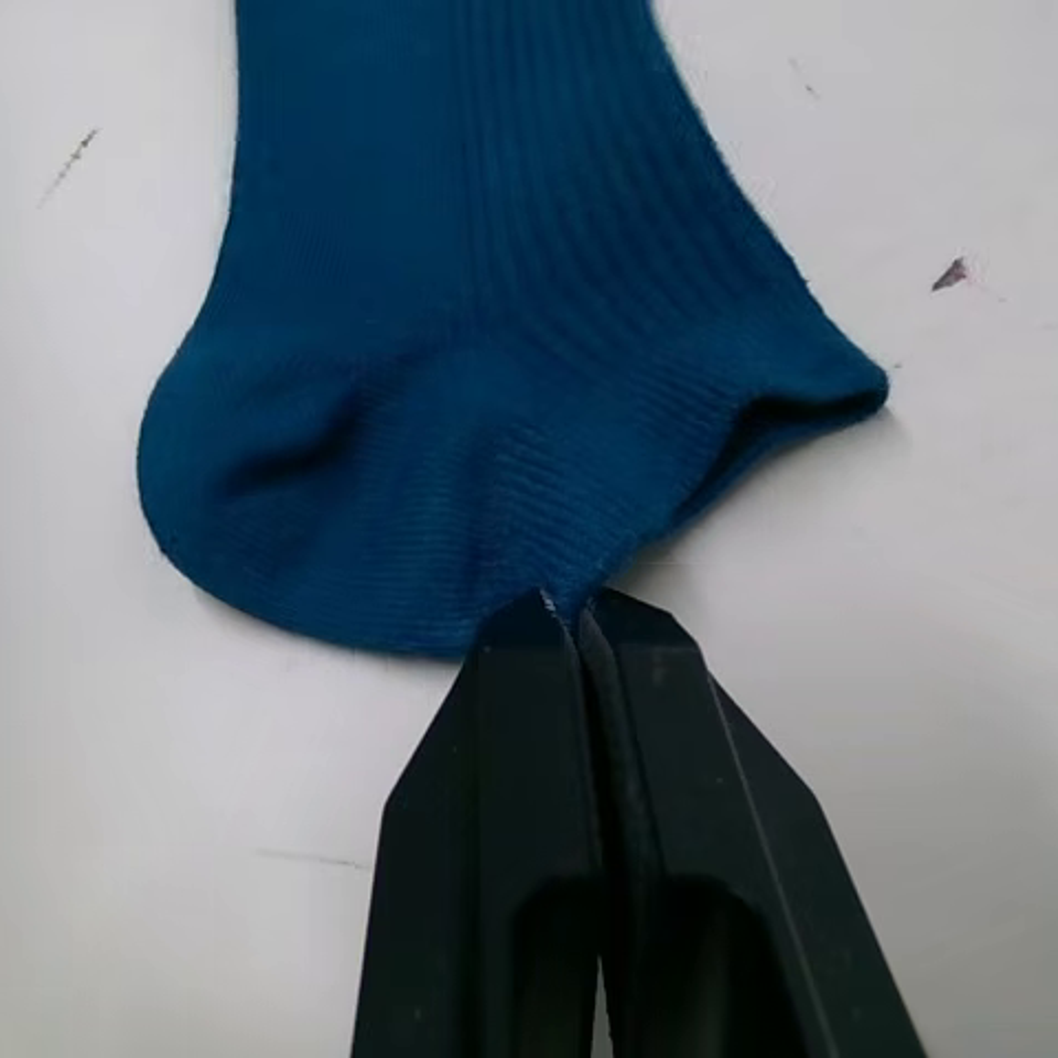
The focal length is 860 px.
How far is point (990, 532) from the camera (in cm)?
9.6
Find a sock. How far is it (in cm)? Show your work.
Location: (503, 329)
Opposite edges: (140, 471), (698, 121)
Apparent size = √((698 − 140)² + (471 − 121)²) = 659 px
Real size ≈ 9.1 cm
Distance = focal length × real size / apparent size = 860 × 9.1 / 659 = 11.9 cm
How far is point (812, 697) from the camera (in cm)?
9.1
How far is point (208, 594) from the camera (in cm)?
10.9
